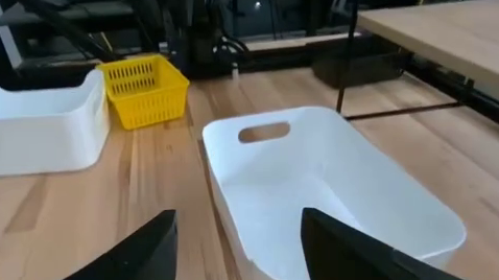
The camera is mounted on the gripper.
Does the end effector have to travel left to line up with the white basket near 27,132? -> Yes.
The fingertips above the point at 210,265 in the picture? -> Yes.
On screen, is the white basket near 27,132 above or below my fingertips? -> Above.
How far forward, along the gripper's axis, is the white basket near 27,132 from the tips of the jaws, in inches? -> 10.3
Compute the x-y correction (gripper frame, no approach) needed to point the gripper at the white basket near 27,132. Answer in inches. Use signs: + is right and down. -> -8.5, 1.5
